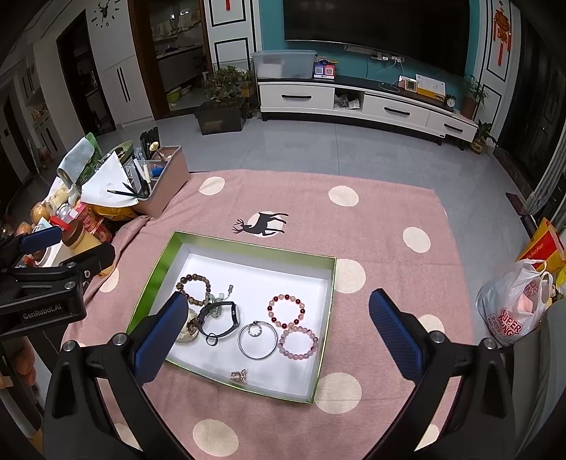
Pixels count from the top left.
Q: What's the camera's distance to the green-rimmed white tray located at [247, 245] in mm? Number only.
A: 330
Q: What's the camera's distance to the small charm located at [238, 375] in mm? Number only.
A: 263
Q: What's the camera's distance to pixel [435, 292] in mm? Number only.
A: 326
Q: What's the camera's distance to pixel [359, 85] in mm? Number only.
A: 1333
